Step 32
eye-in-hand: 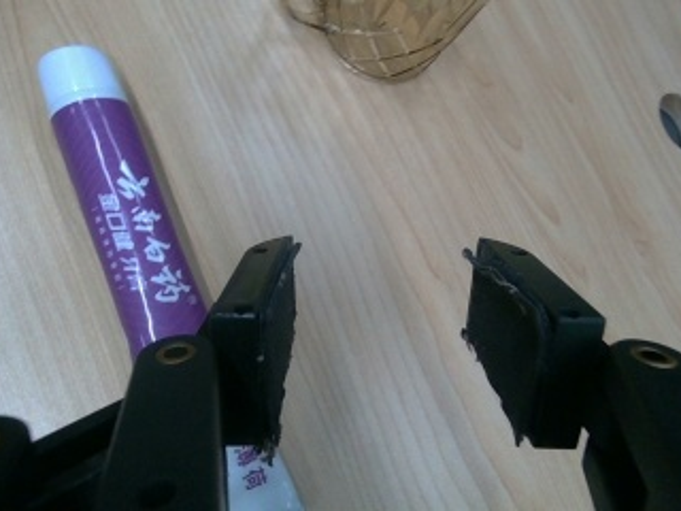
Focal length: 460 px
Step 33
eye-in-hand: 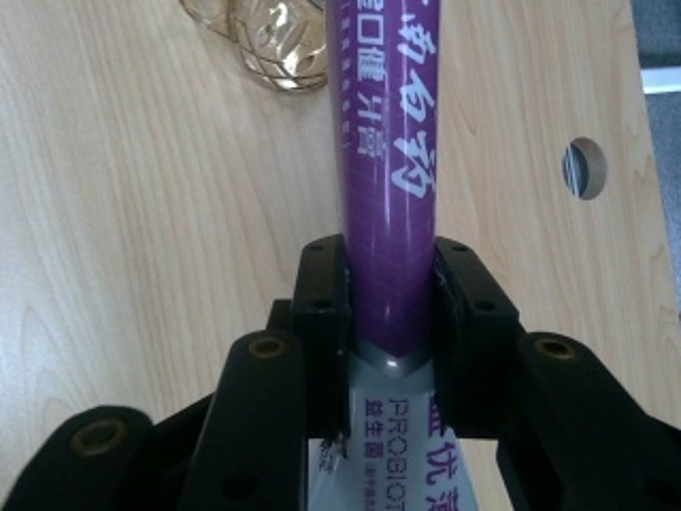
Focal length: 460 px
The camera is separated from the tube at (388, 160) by 8.1 centimeters.
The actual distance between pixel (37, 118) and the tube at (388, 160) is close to 21.9 centimeters.
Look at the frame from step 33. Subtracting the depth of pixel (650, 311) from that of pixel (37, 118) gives -17.4 centimeters.
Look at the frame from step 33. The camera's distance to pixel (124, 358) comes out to 24.0 centimeters.
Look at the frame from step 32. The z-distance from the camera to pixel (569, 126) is 30.0 centimeters.
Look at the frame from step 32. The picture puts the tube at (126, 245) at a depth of 16.3 centimeters.
